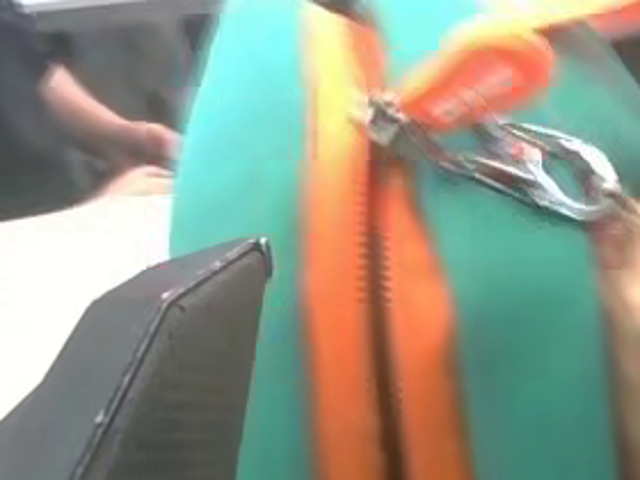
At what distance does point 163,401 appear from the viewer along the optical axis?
0.076 meters

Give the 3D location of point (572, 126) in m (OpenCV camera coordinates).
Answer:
(0.040, -0.018, 0.140)

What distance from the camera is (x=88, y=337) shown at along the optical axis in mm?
78

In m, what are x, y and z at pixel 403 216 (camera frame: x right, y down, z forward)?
(0.012, -0.004, 0.132)

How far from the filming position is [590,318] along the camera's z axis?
123mm

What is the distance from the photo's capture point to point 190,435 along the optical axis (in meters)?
0.082

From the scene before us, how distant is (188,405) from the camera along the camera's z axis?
0.266ft

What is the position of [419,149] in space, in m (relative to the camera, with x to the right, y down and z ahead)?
(0.015, -0.014, 0.137)

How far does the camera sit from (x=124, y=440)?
69 mm

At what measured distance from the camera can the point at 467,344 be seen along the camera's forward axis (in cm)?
12.3

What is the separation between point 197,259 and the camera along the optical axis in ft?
0.306

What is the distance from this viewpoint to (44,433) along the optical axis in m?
0.069
